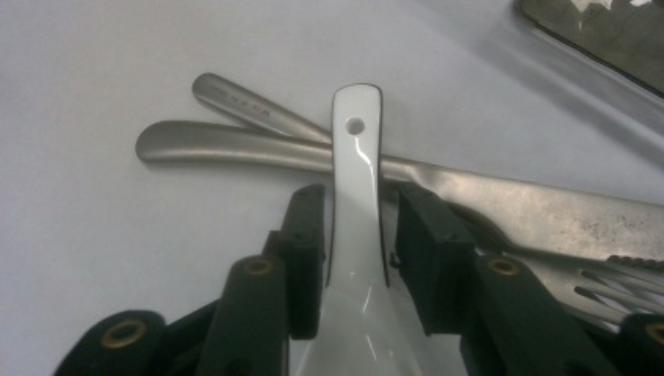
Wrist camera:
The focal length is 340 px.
- Distance from camera to the point at (373,157): does it exceed 200mm? Answer yes or no.
- No.
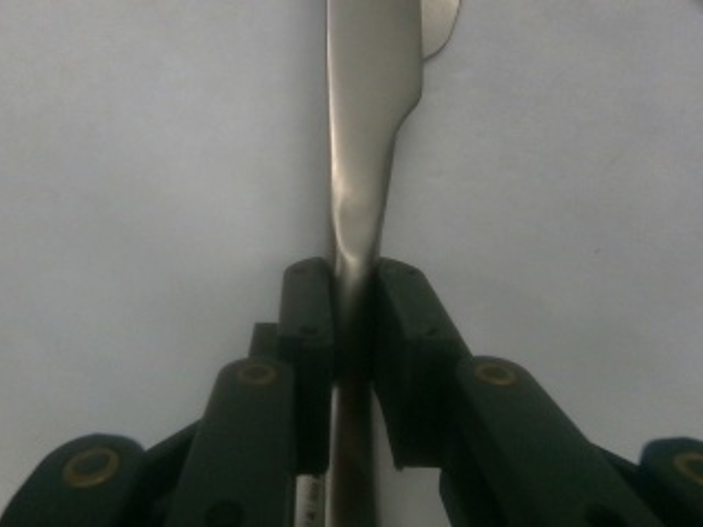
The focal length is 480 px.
- Distance from camera to the point at (40,99): does it exceed 54mm? Answer yes or no.
- Yes.
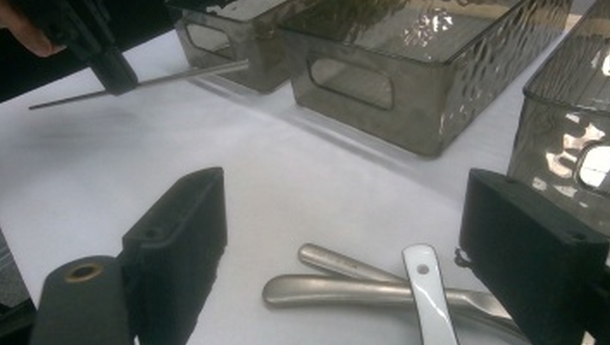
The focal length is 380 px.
- Distance from camera to the point at (357,280): does it exceed 300mm? Answer yes or no.
- No.
